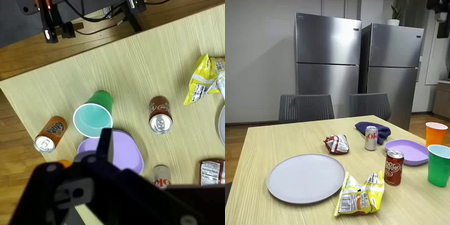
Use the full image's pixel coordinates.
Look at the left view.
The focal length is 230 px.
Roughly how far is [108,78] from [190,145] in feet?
1.002

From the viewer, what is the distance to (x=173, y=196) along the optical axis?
8.2 cm

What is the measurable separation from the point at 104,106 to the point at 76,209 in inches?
19.35

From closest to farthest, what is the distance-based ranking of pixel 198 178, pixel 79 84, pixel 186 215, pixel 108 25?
pixel 186 215, pixel 79 84, pixel 198 178, pixel 108 25

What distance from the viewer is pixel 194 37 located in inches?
20.64

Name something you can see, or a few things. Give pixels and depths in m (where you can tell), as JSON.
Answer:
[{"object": "black cable", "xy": [95, 20]}, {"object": "Fanta can", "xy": [51, 135], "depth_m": 0.614}, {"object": "Dr Pepper can", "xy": [159, 109], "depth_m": 0.544}]

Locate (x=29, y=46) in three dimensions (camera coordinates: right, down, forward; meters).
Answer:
(-0.485, -0.386, 1.395)

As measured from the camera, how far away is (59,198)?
109 mm

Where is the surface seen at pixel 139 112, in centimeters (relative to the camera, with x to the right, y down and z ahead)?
(7.5, 0.0, 63.4)

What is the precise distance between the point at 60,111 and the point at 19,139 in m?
1.153

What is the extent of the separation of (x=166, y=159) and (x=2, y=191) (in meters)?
1.744

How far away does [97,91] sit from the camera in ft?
2.044

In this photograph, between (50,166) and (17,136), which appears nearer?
(50,166)

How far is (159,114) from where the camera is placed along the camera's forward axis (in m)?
0.524

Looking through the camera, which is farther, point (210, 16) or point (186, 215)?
point (210, 16)

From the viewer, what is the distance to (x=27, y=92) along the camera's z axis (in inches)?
26.14

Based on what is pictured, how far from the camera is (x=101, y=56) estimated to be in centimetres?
58.1

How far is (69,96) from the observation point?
64.7cm
